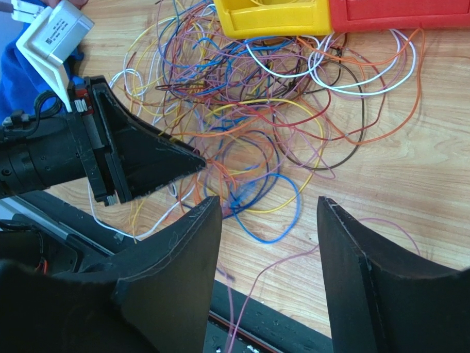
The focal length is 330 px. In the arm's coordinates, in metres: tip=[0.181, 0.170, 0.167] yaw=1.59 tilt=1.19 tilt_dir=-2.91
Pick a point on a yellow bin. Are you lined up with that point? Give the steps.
Yellow bin: at (265, 7)
Going straight down, the gripper lands at: (356, 226)
Offset right in the image ~ -0.059 m
Offset up in the image ~ 0.204 m
Image right, in the arm's axes = (cos(yaw), sin(yaw)) = (cos(1.59), sin(1.59)) = (-0.019, 1.000)
Image up, in the arm's axes = (-sin(yaw), cos(yaw)) = (-1.000, -0.019)
Move = offset right * image right + offset up * image up = -0.059 * (-0.019, 1.000) + 0.204 * (-1.000, -0.019) = (-0.203, -0.063) m
New position = tip + move = (0.181, 0.170) + (-0.203, -0.063) = (-0.022, 0.107) m
Length of the move = sqrt((-0.203)**2 + (-0.063)**2) = 0.213 m
Lined up (within 0.02 m)? 0.213 >= 0.02, so no
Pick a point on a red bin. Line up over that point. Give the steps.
Red bin: at (372, 5)
Going straight down, the gripper lands at: (356, 226)
Offset right in the image ~ 0.038 m
Offset up in the image ~ 0.170 m
Image right, in the arm's axes = (cos(yaw), sin(yaw)) = (cos(1.59), sin(1.59)) = (-0.019, 1.000)
Image up, in the arm's axes = (-sin(yaw), cos(yaw)) = (-1.000, -0.019)
Move = offset right * image right + offset up * image up = 0.038 * (-0.019, 1.000) + 0.170 * (-1.000, -0.019) = (-0.171, 0.035) m
New position = tip + move = (0.181, 0.170) + (-0.171, 0.035) = (0.010, 0.205) m
Length of the move = sqrt((-0.171)**2 + 0.035**2) = 0.175 m
Lined up before moving (within 0.02 m)? 0.175 >= 0.02, so no
